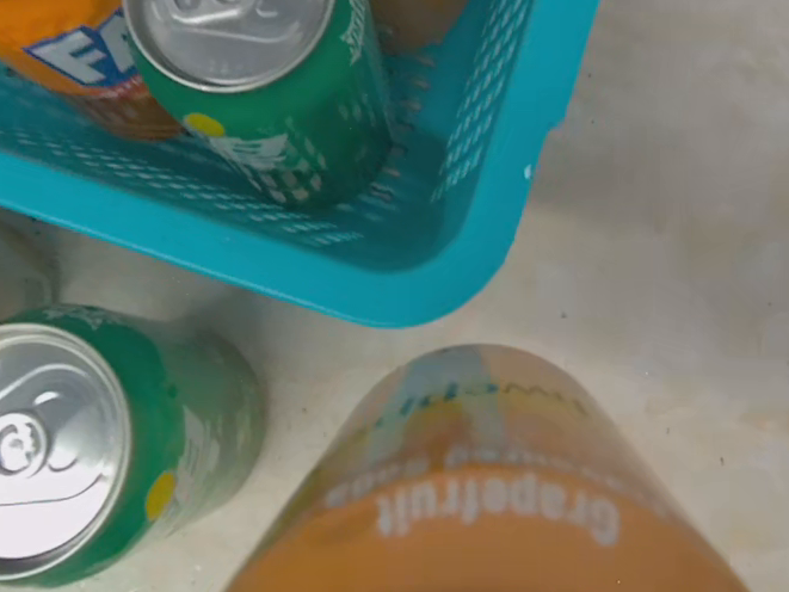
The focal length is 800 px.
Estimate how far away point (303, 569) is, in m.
0.072
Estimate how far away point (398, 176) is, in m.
0.310
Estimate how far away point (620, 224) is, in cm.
31.1
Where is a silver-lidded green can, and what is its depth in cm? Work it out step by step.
Location: (82, 426)
Edges: (13, 317), (134, 546)
Apparent size = √((134 - 13)² + (546 - 317)²) = 259 px
Actual size ≈ 6.0 cm
Distance from the camera = focal length · actual size / apparent size = 800 · 6.0 / 259 = 18.5 cm
